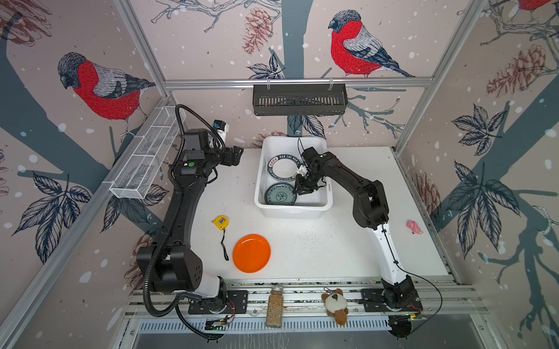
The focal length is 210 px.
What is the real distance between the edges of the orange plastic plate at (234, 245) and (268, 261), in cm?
15.3
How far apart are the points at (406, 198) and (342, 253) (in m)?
0.449
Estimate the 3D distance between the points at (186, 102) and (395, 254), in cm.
108.5
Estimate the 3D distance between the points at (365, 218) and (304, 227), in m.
0.363
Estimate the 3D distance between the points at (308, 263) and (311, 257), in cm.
2.9
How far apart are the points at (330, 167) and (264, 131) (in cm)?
56.1
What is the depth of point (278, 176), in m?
1.085
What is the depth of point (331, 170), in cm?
73.2
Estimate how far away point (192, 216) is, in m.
0.503
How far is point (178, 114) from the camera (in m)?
0.580
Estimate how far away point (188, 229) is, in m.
0.471
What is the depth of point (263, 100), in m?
0.952
